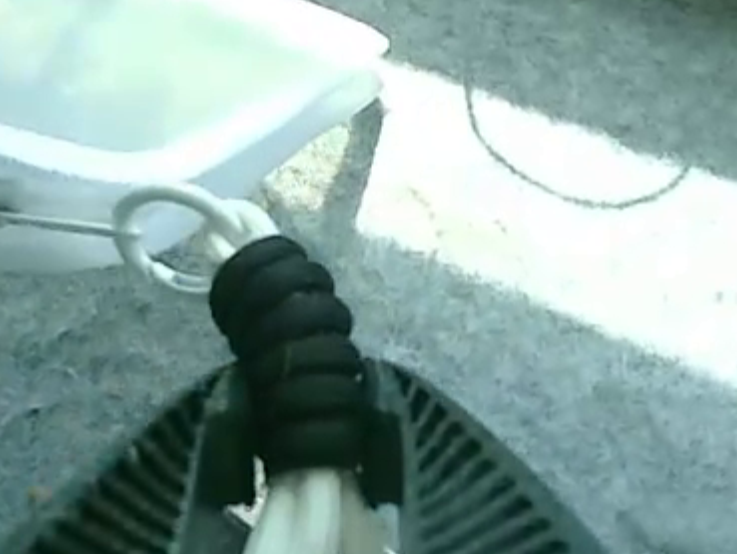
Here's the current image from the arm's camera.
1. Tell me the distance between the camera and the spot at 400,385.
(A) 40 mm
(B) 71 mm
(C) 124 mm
C
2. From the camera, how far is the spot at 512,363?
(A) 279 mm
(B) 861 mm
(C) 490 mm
A
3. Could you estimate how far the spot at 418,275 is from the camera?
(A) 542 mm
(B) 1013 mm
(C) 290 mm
C
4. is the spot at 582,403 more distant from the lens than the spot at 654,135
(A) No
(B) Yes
A
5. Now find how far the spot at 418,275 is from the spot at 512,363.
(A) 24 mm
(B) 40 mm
B
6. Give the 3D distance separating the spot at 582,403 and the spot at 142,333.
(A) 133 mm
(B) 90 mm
A
